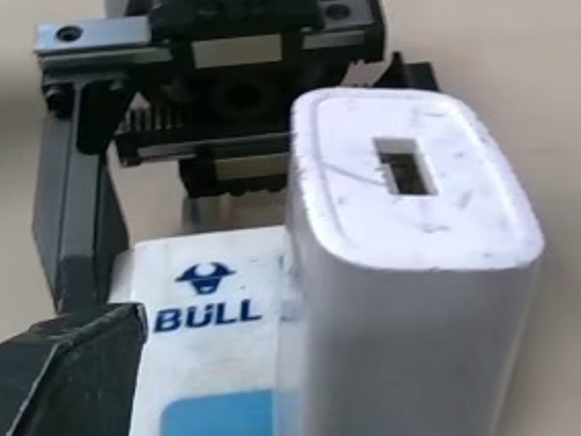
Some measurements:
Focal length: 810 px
> Let me know the depth of the surface at (x=66, y=400).
Maybe 7.6cm.
> Would the charger at (x=401, y=295) be more than 5cm from the camera in this shot? Return a boolean.
True
> Is the surface at (x=97, y=64) more distant from the camera than 22cm? Return a boolean.
False
